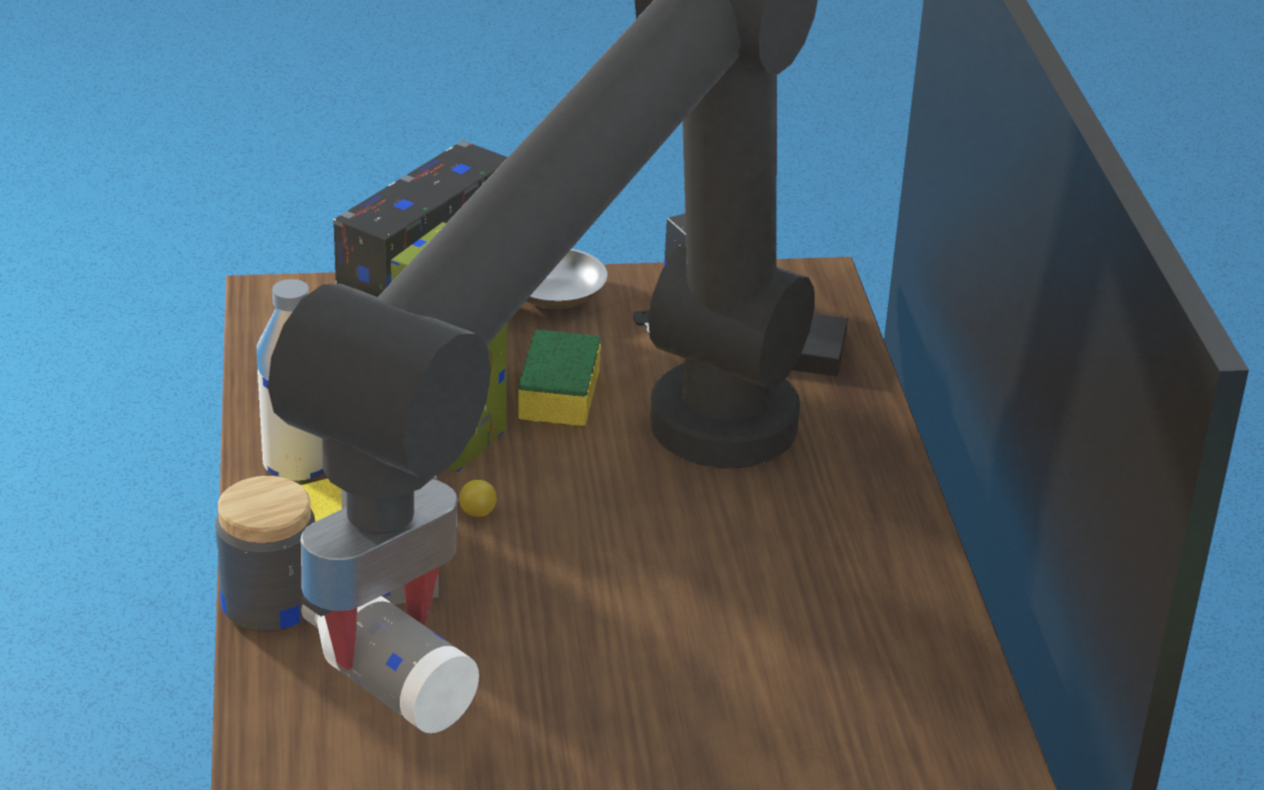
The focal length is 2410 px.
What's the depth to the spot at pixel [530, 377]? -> 7.1 feet
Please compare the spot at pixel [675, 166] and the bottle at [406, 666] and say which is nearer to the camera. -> the bottle at [406, 666]
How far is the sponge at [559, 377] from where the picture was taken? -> 7.1 feet
